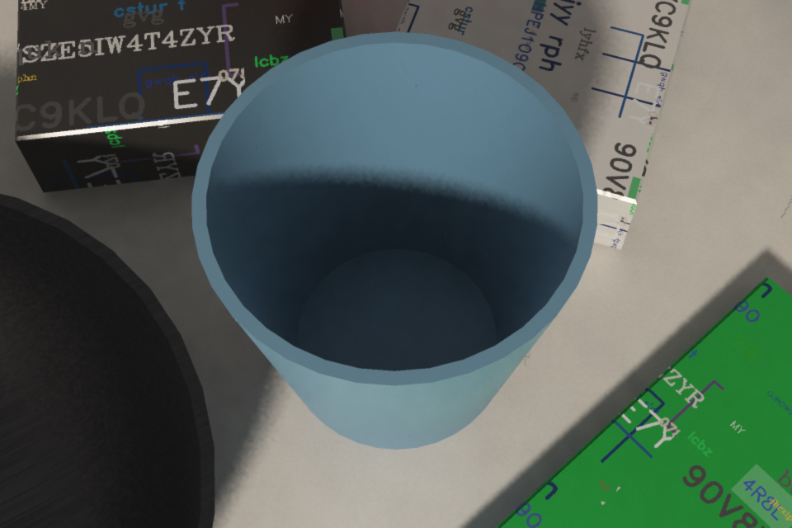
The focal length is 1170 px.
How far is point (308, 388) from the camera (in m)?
0.250
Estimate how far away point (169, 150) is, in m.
0.324
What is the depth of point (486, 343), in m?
0.309
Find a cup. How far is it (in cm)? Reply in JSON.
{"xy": [394, 228], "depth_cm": 31.5}
